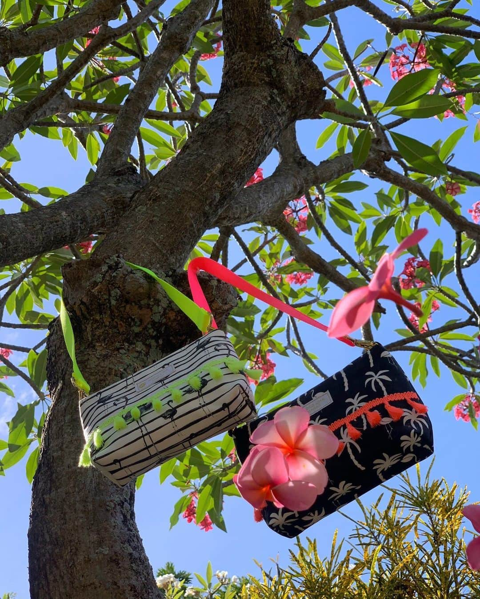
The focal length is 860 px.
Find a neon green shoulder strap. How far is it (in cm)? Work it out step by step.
Position in the image: (171, 293)
Endpoints: (67, 347), (190, 299)
Size in pixels = sqrt((190 - 67)^2 + (347 - 299)^2) = 132 px
Actual size: about 17.2 cm
Depth = focal length * actual size / size in pixels = 860 * 17.2 / 132 = 112.1 cm
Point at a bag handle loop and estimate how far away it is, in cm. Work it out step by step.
Position in the image: (246, 288)
Endpoints: (187, 269), (358, 342)
Size in pixels = sqrt((358 - 187)^2 + (342 - 269)^2) = 186 px
Actual size: about 25.1 cm
Depth = focal length * actual size / size in pixels = 860 * 25.1 / 186 = 116.1 cm
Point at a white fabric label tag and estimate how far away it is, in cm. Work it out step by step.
Position in the image: (154, 377)
Endpoints: (135, 388), (173, 367)
Size in pixels = sqrt((173 - 135)^2 + (388 - 367)^2) = 43 px
Actual size: about 5.4 cm
Depth = focal length * actual size / size in pixels = 860 * 5.4 / 43 = 108.0 cm
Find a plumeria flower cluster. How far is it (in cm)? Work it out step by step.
Position in the image: (287, 462)
Endpoints: (254, 518), (309, 414)
Size in pixels = sqrt((309 - 254)^2 + (518 - 414)^2) = 118 px
Actual size: about 12.9 cm
Depth = focal length * actual size / size in pixels = 860 * 12.9 / 118 = 94.0 cm
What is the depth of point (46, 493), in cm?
105.1
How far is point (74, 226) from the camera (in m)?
1.341
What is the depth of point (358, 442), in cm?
109.1
